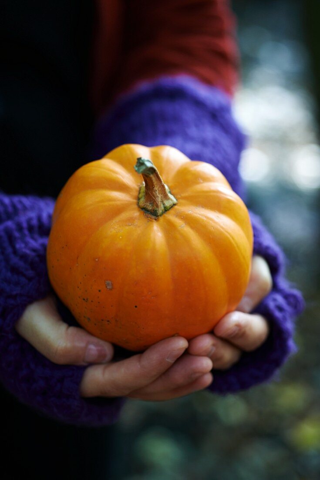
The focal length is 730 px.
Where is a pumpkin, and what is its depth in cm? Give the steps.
Position in the image: (149, 246)
Edges: (48, 244), (251, 248)
Size in pixels = sqrt((251 - 48)^2 + (248 - 244)^2) = 203 px
True size ≈ 11.0 cm
Depth = focal length * true size / size in pixels = 730 * 11.0 / 203 = 39.6 cm
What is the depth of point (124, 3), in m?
0.562
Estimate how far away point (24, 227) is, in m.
0.428
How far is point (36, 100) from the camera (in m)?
0.520
